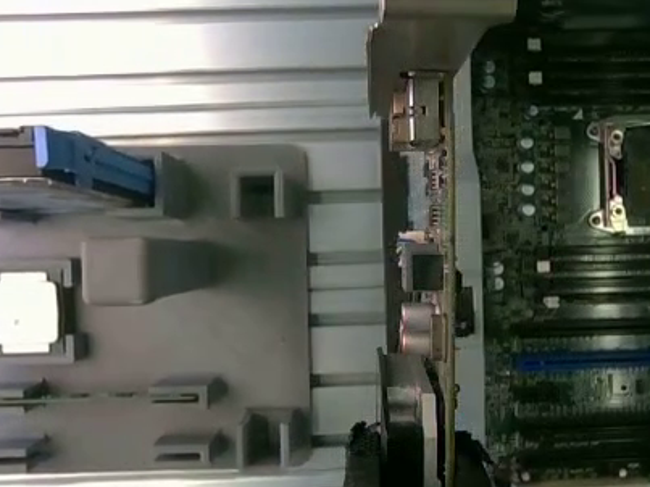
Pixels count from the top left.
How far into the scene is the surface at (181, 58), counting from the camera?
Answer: 42.3cm
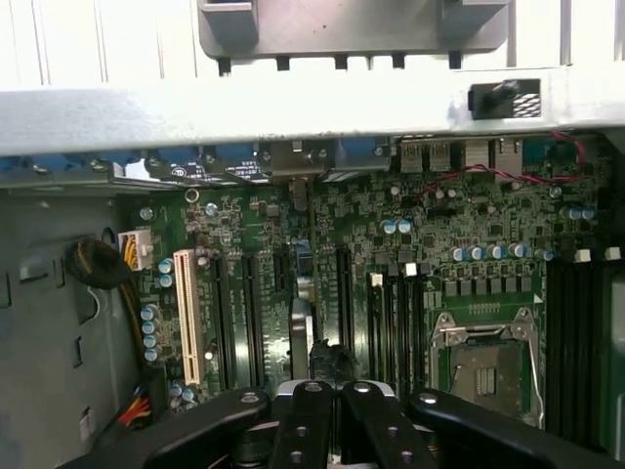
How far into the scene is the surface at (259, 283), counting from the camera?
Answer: 25.4cm
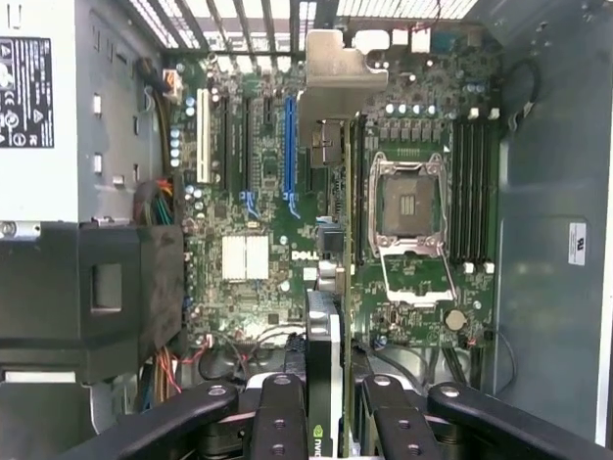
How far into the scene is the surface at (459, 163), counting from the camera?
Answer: 37.8cm
